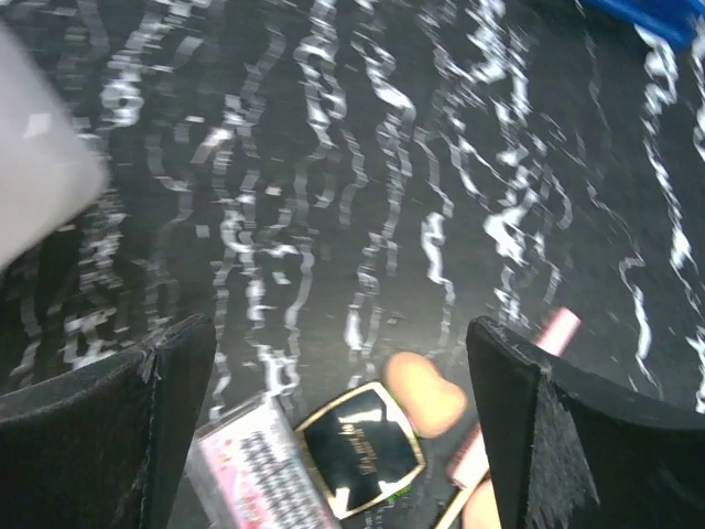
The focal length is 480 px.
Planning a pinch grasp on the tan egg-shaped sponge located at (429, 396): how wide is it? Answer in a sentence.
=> The real width of the tan egg-shaped sponge located at (429, 396) is roughly 3.2cm.
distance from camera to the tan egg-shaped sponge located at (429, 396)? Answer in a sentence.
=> Along the camera's viewing axis, the tan egg-shaped sponge located at (429, 396) is 29.6cm out.
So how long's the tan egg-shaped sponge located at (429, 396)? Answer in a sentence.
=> Measured along its longest side, the tan egg-shaped sponge located at (429, 396) is about 5.6cm.
